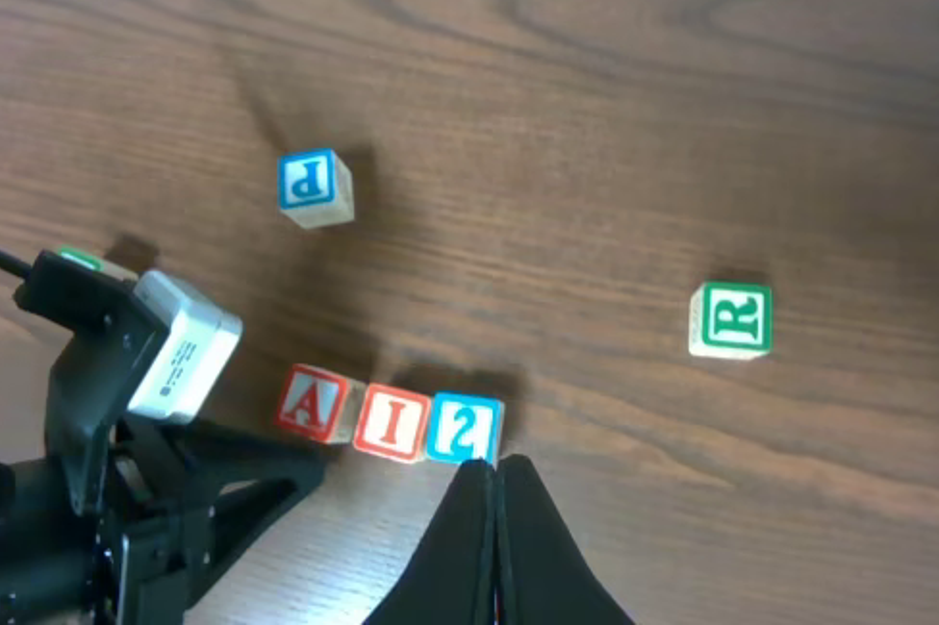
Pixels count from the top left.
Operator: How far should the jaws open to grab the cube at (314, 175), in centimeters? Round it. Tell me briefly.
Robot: The width of the cube at (314, 175) is 4 centimeters.
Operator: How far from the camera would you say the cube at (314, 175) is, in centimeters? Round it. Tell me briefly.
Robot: The distance between the lens and the cube at (314, 175) is 31 centimeters.
